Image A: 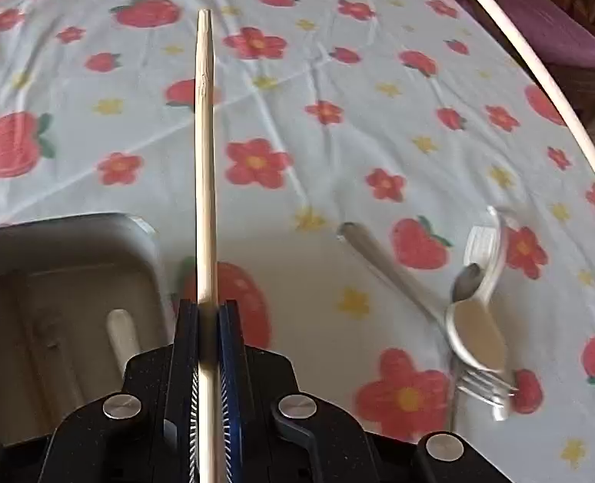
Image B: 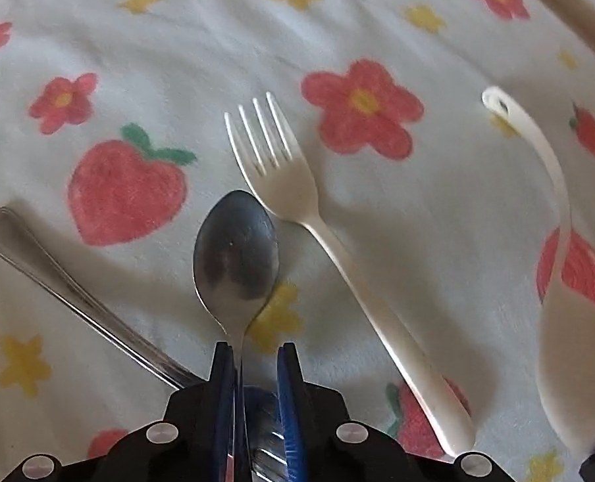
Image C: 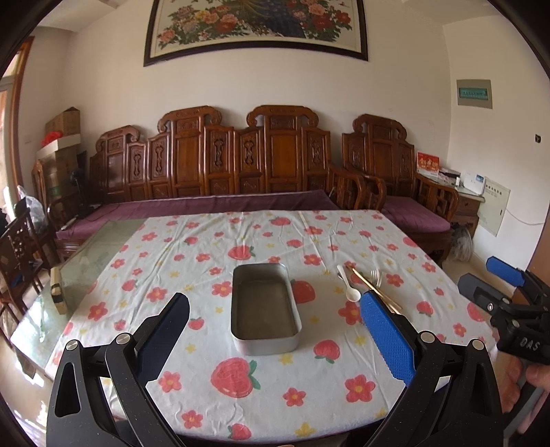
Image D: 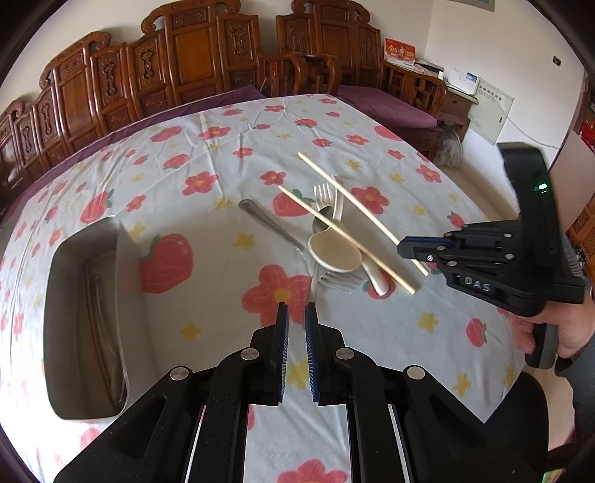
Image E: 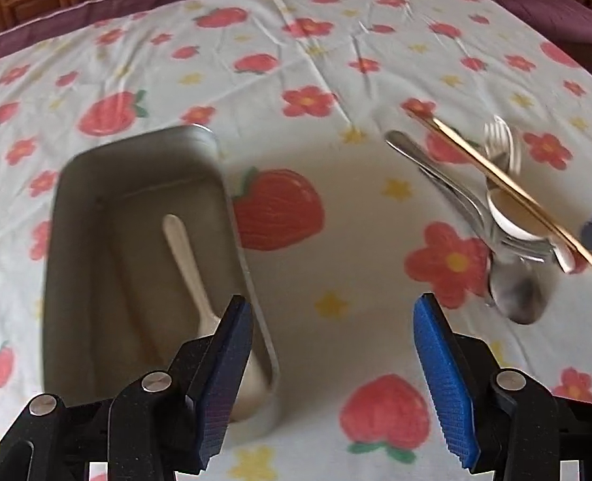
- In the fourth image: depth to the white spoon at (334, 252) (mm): 219
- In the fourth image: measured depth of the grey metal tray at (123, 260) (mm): 172
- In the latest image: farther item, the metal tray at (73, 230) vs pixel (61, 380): metal tray at (73, 230)
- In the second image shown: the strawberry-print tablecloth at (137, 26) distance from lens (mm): 176
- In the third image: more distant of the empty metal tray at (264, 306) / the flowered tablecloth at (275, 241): flowered tablecloth
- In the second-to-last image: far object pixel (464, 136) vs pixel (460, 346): pixel (464, 136)
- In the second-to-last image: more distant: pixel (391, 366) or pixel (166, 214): pixel (166, 214)
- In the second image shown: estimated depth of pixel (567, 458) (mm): 129
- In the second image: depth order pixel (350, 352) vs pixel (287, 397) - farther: pixel (350, 352)
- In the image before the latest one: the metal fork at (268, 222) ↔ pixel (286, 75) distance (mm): 749
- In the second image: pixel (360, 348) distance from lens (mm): 136
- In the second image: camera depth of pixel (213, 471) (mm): 69
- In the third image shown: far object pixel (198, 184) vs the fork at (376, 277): pixel (198, 184)
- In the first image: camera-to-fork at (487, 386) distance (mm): 305
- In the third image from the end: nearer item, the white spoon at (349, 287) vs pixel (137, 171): white spoon at (349, 287)
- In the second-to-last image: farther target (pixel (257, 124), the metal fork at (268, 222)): pixel (257, 124)
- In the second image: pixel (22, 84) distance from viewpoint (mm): 159
